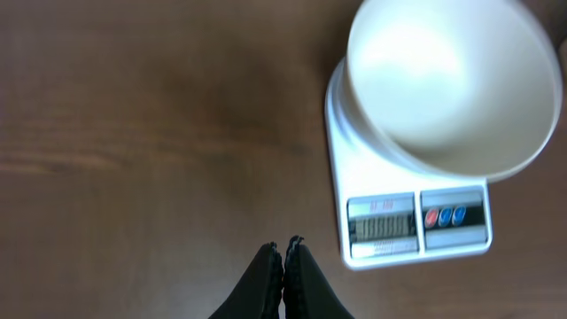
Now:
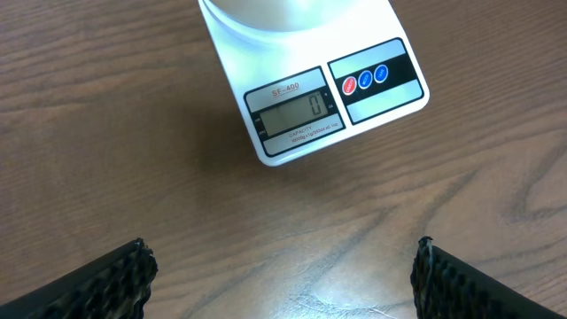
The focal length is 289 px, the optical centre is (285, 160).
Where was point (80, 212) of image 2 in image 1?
[175, 256]
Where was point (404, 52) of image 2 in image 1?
[480, 201]
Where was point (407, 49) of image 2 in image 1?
[485, 199]
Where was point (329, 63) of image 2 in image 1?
[421, 192]
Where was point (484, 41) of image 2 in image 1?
[541, 202]
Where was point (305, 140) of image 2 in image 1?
[385, 252]
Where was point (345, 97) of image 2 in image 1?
[425, 224]
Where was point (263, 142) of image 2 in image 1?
[351, 244]
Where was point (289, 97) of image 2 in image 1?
[382, 212]
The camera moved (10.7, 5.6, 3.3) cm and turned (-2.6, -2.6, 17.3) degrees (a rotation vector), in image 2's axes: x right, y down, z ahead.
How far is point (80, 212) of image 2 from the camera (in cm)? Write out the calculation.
Match in image 1: (175, 256)
Lens distortion: small
Corrected for the turn = (175, 256) rotated by (2.6, 2.6, -17.3) degrees = (222, 266)
Parallax in x = 222 - 80 = 142 px
Pixels from centre = 222 - 285 = -63 px
Depth = (focal length × move right - pixels from centre × move ahead) / parallax = (289 × 10.7 - (-63) × 3.3) / 142 = (3092.3 - (-207.9)) / 142 = 3300.2 / 142 = 23.2 cm
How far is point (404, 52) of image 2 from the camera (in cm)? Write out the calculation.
Match in image 1: (480, 201)
Lens distortion: small
Corrected for the turn = (480, 201) rotated by (2.6, 2.6, -17.3) degrees = (501, 125)
Parallax in x = 501 - 404 = 97 px
Pixels from centre = 501 - 285 = 216 px
Depth = (focal length × move right - pixels from centre × move ahead) / parallax = (289 × 10.7 - 216 × 3.3) / 97 = (3092.3 - 712.8) / 97 = 2379.5 / 97 = 24.5 cm
